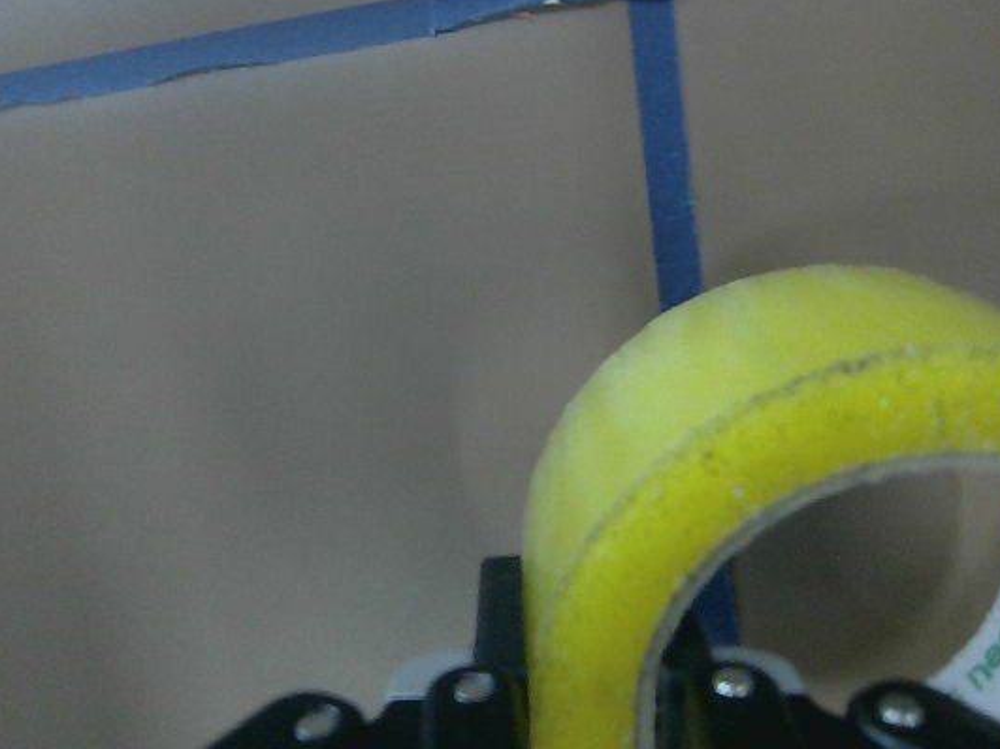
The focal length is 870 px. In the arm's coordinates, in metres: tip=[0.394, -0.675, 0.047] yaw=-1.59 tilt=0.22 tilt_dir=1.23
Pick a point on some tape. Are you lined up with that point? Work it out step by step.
Tape: at (795, 386)
Spot straight below the gripper: (578, 618)
Offset right in the picture ≈ 0.033 m
Offset up in the picture ≈ 0.050 m
Picture right, in the arm's axes = (cos(yaw), sin(yaw)) = (cos(-1.59), sin(-1.59)) = (-0.019, -1.000)
Picture up, in the arm's axes = (-sin(yaw), cos(yaw)) = (1.000, -0.019)
Move = offset right × picture right + offset up × picture up = 0.033 × (-0.019, -1.000) + 0.050 × (1.000, -0.019) = (0.049, -0.034) m
New position = tip + move = (0.394, -0.675) + (0.049, -0.034) = (0.443, -0.709) m
Length of the move = √(0.049² + (-0.034)²) = 0.060 m
Lined up (within 0.02 m)? 0.060 ≥ 0.02, so no
